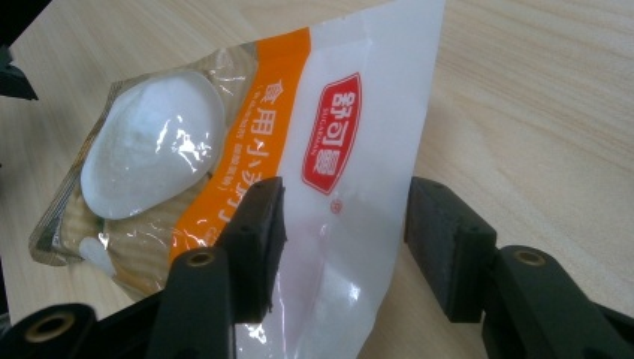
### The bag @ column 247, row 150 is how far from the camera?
About 152 millimetres

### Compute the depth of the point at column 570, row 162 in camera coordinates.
About 114 millimetres

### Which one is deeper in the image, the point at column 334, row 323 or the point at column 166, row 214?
The point at column 166, row 214

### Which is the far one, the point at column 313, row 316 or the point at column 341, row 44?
The point at column 341, row 44

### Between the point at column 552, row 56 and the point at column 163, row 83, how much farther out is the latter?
About 57 millimetres

